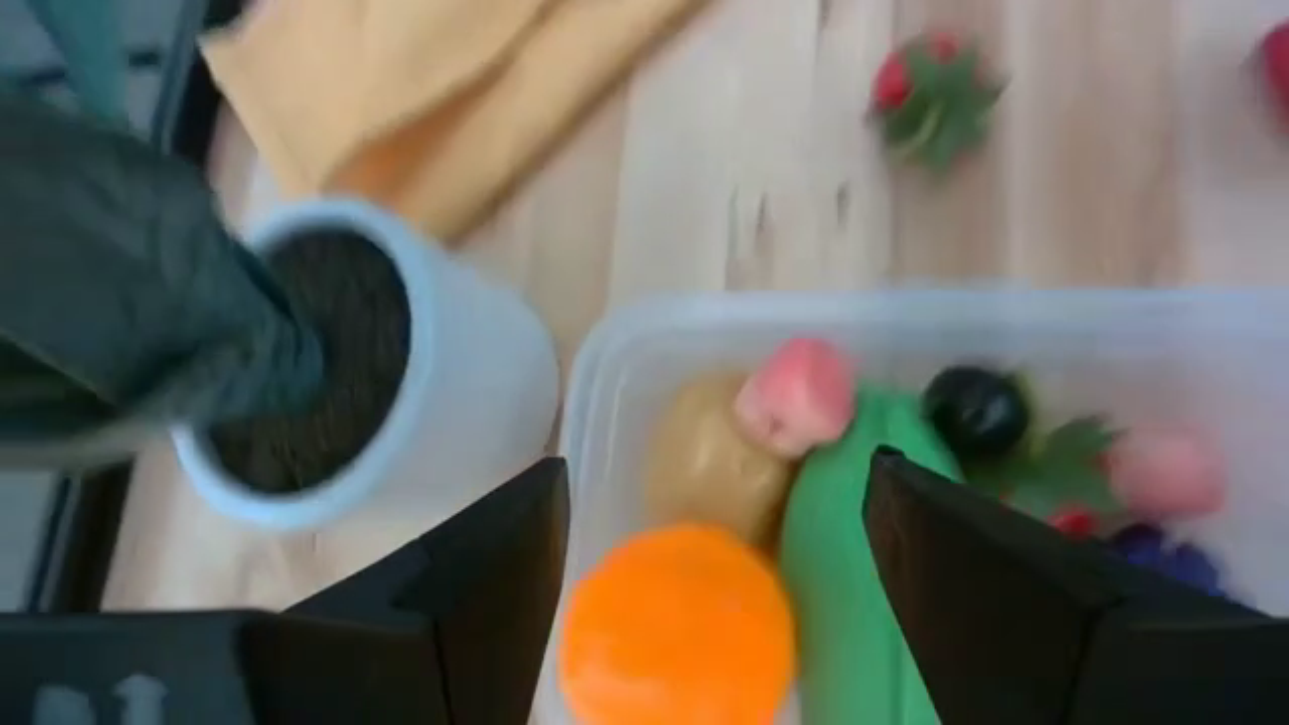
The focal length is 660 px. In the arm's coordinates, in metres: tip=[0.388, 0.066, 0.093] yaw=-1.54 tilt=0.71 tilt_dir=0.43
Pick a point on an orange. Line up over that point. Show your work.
Orange: at (677, 621)
Going straight down, the gripper lands at: (769, 512)
Error right in the image: about -0.015 m
Error up in the image: about -0.024 m
Image right, in the arm's axes = (cos(yaw), sin(yaw)) = (cos(-1.54), sin(-1.54)) = (0.031, -1.000)
Image up, in the arm's axes = (-sin(yaw), cos(yaw)) = (1.000, 0.031)
Move = error right * image right + error up * image up = -0.015 * (0.031, -1.000) + (-0.024) * (1.000, 0.031) = (-0.024, 0.014) m
Target = tip + move = (0.388, 0.066) + (-0.024, 0.014) = (0.364, 0.080) m
Length of the move = sqrt((-0.024)^2 + 0.014^2) = 0.028 m
Lined up before the move (within 0.02 m)? 0.028 >= 0.02, so no
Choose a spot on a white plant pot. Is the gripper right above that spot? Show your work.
White plant pot: at (464, 433)
Going straight down, the gripper lands at: (769, 512)
Error right in the image: about -0.083 m
Error up in the image: about 0.024 m
Image right, in the arm's axes = (cos(yaw), sin(yaw)) = (cos(-1.54), sin(-1.54)) = (0.031, -1.000)
Image up, in the arm's axes = (-sin(yaw), cos(yaw)) = (1.000, 0.031)
Move = error right * image right + error up * image up = -0.083 * (0.031, -1.000) + 0.024 * (1.000, 0.031) = (0.021, 0.084) m
Target = tip + move = (0.388, 0.066) + (0.021, 0.084) = (0.409, 0.150) m
Length of the move = sqrt(0.021^2 + 0.084^2) = 0.087 m
Lined up (within 0.02 m)? 0.087 >= 0.02, so no
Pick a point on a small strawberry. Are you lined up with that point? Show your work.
Small strawberry: at (937, 89)
Going straight down, the gripper lands at: (769, 512)
Error right in the image: about 0.054 m
Error up in the image: about 0.116 m
Image right, in the arm's axes = (cos(yaw), sin(yaw)) = (cos(-1.54), sin(-1.54)) = (0.031, -1.000)
Image up, in the arm's axes = (-sin(yaw), cos(yaw)) = (1.000, 0.031)
Move = error right * image right + error up * image up = 0.054 * (0.031, -1.000) + 0.116 * (1.000, 0.031) = (0.118, -0.050) m
Target = tip + move = (0.388, 0.066) + (0.118, -0.050) = (0.506, 0.016) m
Length of the move = sqrt(0.118^2 + (-0.050)^2) = 0.128 m
Lined up (within 0.02 m)? 0.128 >= 0.02, so no
